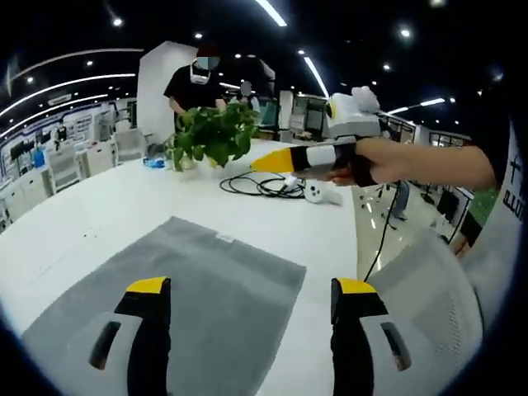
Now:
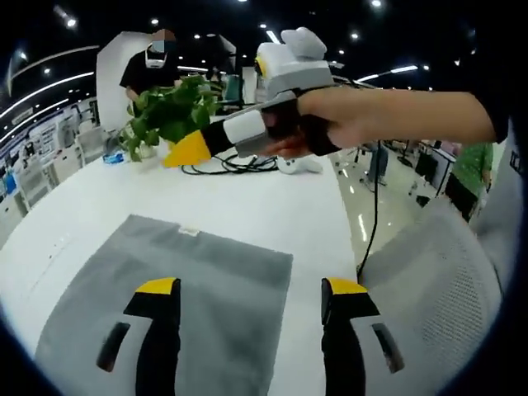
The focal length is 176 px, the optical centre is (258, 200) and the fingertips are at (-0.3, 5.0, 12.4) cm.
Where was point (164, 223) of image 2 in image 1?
[204, 229]
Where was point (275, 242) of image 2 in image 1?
[295, 256]
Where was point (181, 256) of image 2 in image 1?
[217, 256]
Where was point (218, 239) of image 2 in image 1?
[249, 247]
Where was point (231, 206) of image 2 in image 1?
[262, 223]
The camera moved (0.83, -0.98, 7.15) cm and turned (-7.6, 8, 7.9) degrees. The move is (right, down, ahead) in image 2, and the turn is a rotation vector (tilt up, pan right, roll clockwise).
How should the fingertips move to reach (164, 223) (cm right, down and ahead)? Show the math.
In image 1: (204, 229)
Lens distortion: too large to triangulate
Depth by eye ≈ 29.9 cm
Right of the camera ≈ -18.0 cm
Down from the camera ≈ 4.4 cm
Offset = (right, down, depth) - fingertips = (-18.0, 4.4, 29.9) - (-0.3, 5.0, 12.4) = (-17.7, -0.6, 17.5) cm
If I closed now, would that point be between the fingertips? no
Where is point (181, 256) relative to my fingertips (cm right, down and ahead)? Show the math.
In image 1: (217, 256)
Lens distortion: too large to triangulate
Depth by eye ≈ 24.2 cm
Right of the camera ≈ -11.9 cm
Down from the camera ≈ 8.6 cm
Offset = (right, down, depth) - fingertips = (-11.9, 8.6, 24.2) - (-0.3, 5.0, 12.4) = (-11.6, 3.6, 11.8) cm
If I closed now, would that point be between the fingertips? no
